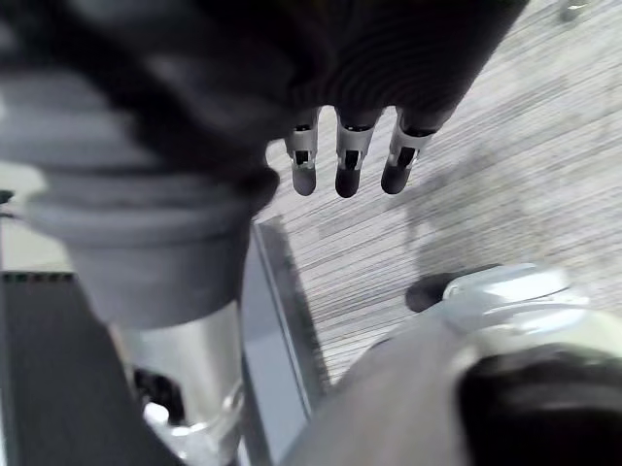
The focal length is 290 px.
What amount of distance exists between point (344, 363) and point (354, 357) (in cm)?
2.5

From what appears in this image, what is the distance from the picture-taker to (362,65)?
0.065 meters

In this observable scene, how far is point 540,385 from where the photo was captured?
0.118 meters

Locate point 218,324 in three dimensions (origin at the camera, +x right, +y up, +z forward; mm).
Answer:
(-20, -19, 71)

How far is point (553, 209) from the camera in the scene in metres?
0.483

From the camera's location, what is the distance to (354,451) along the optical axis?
0.336ft

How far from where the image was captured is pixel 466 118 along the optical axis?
530mm

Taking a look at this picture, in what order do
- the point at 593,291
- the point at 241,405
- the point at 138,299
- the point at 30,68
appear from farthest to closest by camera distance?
the point at 593,291 > the point at 241,405 > the point at 138,299 > the point at 30,68

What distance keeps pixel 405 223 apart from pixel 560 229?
0.240 meters

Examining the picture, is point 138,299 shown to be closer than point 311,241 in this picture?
Yes

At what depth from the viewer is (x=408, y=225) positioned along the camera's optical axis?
56.1 centimetres

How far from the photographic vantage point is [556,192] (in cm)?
48.2

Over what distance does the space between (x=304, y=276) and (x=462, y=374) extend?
0.506m

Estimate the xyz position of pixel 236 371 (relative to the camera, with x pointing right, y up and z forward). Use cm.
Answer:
(-1.8, -3.5, 8.0)

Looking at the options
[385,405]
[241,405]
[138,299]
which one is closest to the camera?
[138,299]

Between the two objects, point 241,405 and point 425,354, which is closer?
point 241,405

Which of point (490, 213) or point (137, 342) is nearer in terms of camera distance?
point (137, 342)

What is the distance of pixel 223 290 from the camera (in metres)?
0.069

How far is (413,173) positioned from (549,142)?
0.216 m

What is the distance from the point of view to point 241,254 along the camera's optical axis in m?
0.071

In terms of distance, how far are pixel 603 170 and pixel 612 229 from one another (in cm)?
9.5

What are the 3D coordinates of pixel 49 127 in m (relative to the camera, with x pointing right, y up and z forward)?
(-0.038, 0.017, 0.044)

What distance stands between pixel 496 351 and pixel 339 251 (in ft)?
1.519
